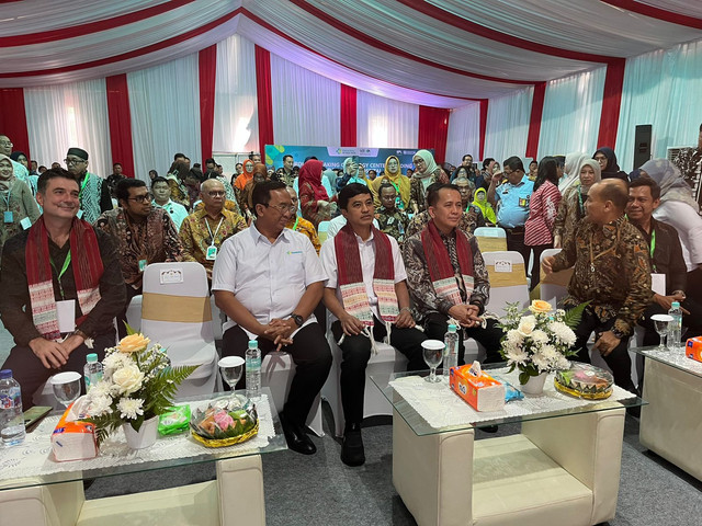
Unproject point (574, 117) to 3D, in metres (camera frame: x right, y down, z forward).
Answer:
(4.54, -2.95, 9.84)

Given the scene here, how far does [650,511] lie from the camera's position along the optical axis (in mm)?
2074

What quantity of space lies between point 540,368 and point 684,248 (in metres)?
2.01

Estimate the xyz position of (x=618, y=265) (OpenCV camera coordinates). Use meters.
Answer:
(1.54, 0.02, 2.79)

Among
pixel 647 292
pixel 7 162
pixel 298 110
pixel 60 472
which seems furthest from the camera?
pixel 298 110

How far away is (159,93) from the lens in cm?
1278

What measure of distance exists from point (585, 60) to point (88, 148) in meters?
11.7

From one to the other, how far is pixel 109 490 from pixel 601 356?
272 centimetres

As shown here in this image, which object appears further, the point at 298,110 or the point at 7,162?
the point at 298,110

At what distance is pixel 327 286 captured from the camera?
2.90 metres

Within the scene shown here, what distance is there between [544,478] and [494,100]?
12.6 metres

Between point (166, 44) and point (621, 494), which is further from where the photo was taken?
point (166, 44)

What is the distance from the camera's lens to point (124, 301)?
2631mm

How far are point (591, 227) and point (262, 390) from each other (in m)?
2.13

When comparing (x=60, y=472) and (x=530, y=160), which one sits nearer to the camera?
(x=60, y=472)

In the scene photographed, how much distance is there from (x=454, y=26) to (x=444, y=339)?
23.8 feet

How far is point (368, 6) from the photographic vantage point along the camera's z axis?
834 cm

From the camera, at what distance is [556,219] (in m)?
4.00

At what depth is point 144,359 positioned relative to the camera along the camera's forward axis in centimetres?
162

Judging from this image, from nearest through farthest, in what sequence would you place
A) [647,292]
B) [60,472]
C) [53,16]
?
[60,472]
[647,292]
[53,16]

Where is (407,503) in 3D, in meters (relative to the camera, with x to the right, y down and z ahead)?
(0.23, 0.99, 1.98)

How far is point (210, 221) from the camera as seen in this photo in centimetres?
368

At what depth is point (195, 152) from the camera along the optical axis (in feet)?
43.7
